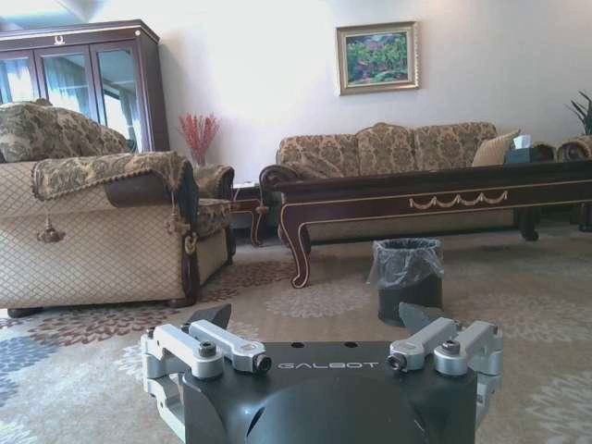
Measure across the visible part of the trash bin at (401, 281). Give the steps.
Actual span ~ 21.8 cm
Edge pixels: (372, 283), (440, 280)
Span in pixels = sqrt((440 - 372)**2 + (283 - 280)**2) = 68 px
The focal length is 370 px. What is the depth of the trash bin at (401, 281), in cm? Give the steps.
Depth = focal length * actual span / span in pixels = 370 * 21.8 / 68 = 118.6 cm
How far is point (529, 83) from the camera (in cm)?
357.7
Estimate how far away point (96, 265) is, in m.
1.541
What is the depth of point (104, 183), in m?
1.371
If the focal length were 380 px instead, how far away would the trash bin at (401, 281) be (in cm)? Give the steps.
Depth = focal length * actual span / span in pixels = 380 * 21.8 / 68 = 121.8 cm
